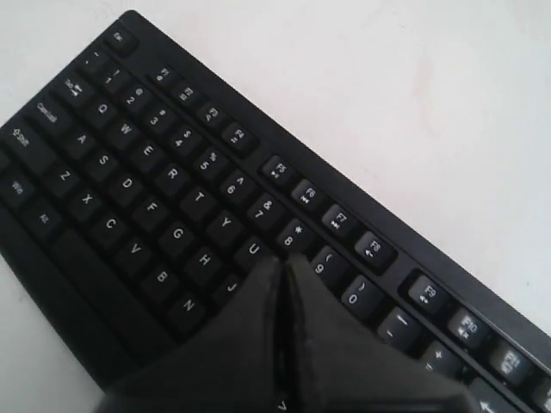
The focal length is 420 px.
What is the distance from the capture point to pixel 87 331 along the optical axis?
199mm

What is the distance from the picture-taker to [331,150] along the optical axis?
9.19 inches

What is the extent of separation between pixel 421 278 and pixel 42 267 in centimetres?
17.9

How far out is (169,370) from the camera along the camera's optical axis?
6.0 cm

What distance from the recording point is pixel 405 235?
7.56 inches

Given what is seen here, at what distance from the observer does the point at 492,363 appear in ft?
0.56

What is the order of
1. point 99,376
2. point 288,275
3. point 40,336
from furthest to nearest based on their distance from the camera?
point 40,336, point 99,376, point 288,275

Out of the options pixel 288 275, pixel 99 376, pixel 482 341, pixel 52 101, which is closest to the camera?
pixel 288 275

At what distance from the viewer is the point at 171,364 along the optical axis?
0.06 metres

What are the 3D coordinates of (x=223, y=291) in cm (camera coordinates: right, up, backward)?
(-2.3, -4.6, -19.2)

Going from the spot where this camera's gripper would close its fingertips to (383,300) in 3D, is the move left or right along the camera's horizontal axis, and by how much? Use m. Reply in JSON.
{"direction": "right", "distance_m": 0.045}

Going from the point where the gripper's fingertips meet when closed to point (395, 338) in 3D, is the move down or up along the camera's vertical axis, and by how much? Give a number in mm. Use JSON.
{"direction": "down", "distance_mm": 28}

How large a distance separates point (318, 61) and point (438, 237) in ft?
0.40

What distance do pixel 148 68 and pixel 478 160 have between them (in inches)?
7.25

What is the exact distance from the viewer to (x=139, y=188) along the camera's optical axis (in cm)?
21.3

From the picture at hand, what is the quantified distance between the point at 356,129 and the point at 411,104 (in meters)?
0.03

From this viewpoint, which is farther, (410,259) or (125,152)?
(125,152)

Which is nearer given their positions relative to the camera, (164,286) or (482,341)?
(482,341)

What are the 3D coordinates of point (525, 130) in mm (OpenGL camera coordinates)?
(132, 31, -227)

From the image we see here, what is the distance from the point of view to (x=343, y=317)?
83 mm

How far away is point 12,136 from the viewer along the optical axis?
23.2 centimetres

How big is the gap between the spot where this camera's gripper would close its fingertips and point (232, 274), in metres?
0.08

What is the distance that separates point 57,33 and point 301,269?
25.7cm

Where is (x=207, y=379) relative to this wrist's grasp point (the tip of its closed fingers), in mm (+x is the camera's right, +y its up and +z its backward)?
(-11, 8, 63)

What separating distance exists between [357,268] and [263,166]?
6.6 cm

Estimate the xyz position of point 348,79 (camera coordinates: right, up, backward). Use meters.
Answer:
(0.042, 0.064, -0.247)

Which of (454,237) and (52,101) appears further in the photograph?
(52,101)
